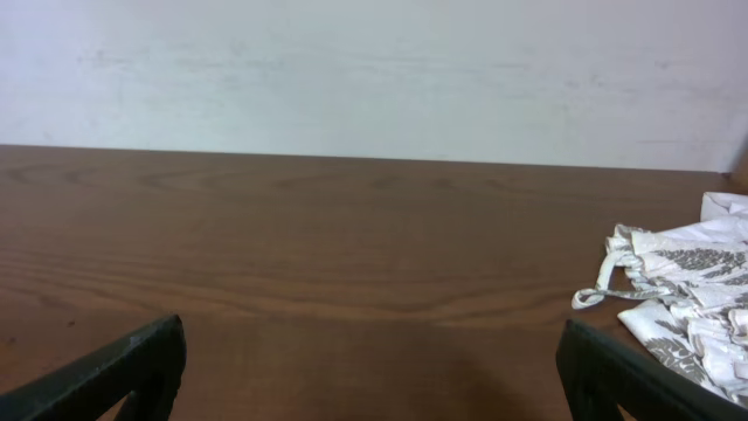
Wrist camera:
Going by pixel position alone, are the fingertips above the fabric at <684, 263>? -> No.
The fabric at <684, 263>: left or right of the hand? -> Right.
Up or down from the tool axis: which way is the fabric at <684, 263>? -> Down.
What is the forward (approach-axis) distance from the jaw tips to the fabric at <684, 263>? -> 23.9cm.
